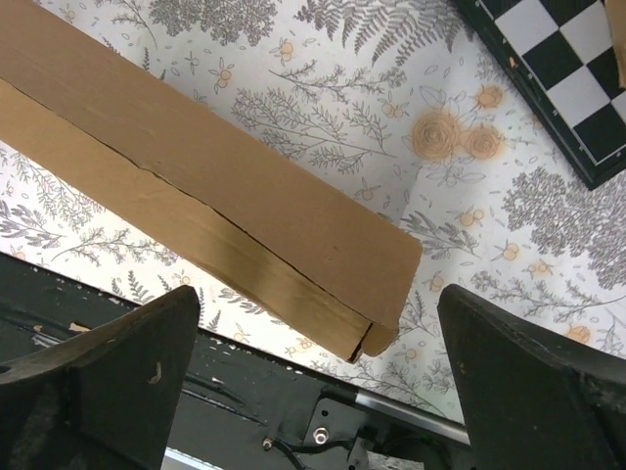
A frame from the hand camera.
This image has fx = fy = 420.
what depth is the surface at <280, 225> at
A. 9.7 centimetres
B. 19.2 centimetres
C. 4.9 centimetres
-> B.
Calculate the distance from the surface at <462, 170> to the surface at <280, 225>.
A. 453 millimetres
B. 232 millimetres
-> B.
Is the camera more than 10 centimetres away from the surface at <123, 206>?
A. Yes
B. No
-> A.
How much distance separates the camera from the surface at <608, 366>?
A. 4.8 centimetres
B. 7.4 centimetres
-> B.
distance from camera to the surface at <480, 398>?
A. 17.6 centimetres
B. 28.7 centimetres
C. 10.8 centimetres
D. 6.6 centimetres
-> C.
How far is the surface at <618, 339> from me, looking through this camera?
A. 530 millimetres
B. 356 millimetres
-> B.
